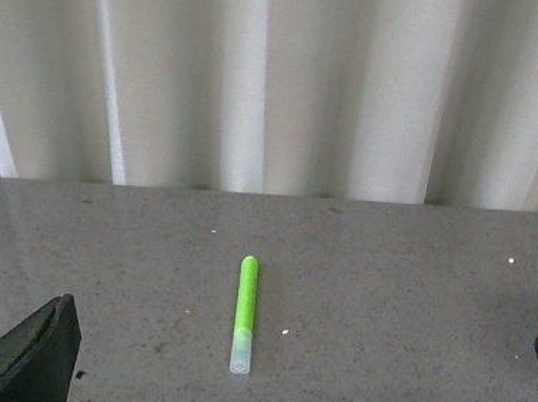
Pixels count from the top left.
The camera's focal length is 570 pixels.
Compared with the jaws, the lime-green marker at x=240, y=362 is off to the left.
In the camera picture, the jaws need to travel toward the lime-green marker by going down.
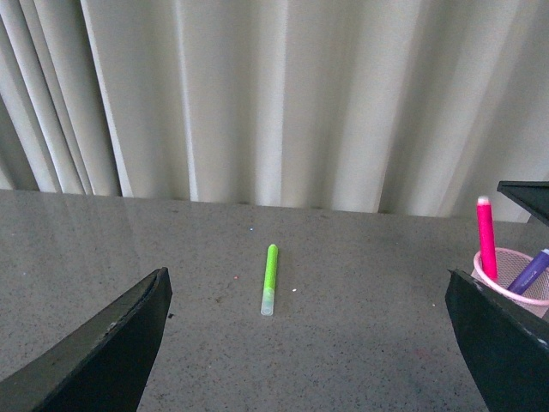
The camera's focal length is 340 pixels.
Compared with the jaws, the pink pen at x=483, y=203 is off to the right.
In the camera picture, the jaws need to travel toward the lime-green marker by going down.
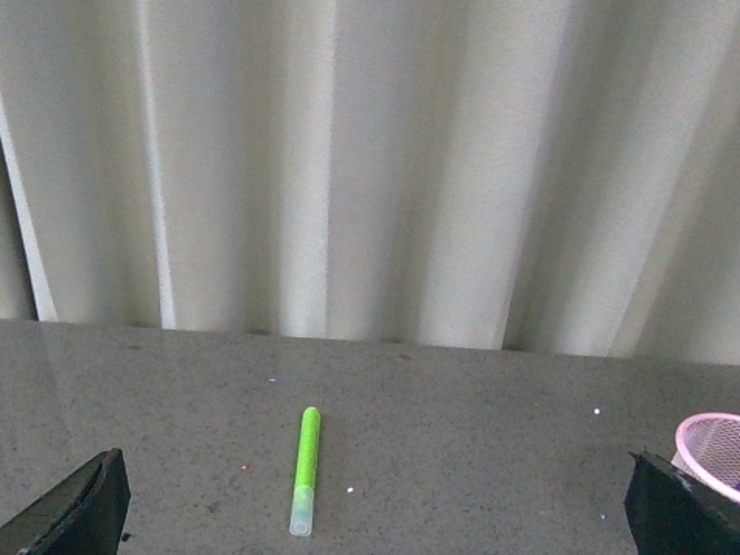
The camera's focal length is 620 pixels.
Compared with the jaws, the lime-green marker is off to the left.
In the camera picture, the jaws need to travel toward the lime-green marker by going down.
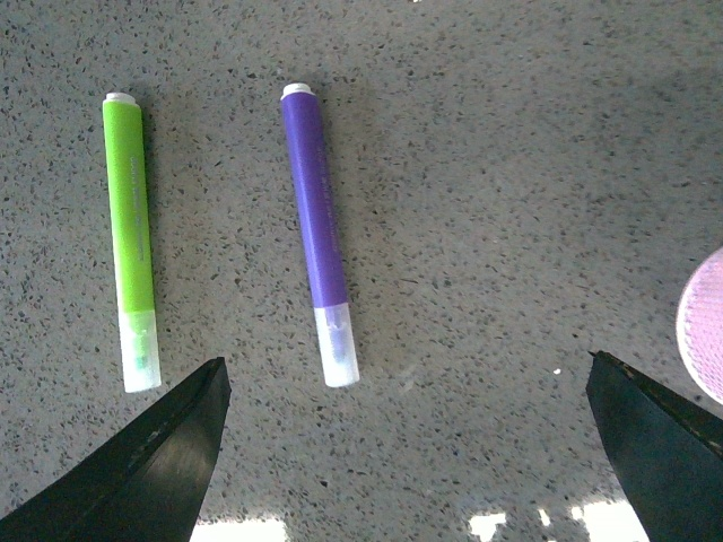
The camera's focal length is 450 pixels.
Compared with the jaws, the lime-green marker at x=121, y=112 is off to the left.
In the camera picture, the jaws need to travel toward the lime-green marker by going up.
